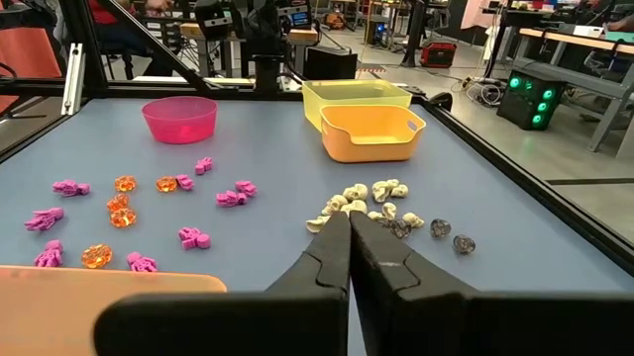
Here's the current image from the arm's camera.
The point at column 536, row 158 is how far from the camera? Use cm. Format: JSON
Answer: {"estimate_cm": 250.4}
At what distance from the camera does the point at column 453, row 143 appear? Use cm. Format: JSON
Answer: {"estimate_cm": 58.2}
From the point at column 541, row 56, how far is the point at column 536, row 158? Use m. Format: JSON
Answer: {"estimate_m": 1.280}
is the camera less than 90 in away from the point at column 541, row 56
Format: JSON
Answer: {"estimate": false}
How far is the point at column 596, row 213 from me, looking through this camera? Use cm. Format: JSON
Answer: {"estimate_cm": 192.5}
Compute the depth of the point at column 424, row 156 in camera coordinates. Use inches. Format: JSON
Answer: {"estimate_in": 20.6}
